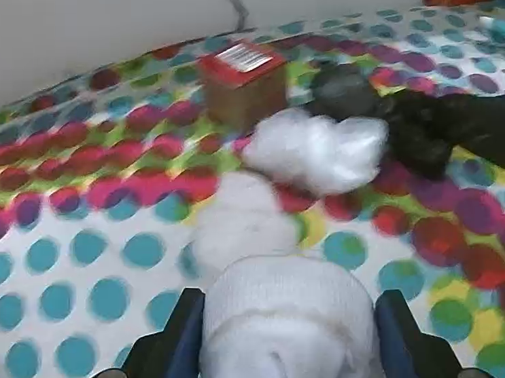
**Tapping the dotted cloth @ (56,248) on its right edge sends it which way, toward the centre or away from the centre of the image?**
Away from the centre.

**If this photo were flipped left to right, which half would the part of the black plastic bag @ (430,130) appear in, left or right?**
Left.

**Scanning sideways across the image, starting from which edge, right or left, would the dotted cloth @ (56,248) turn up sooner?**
Left.

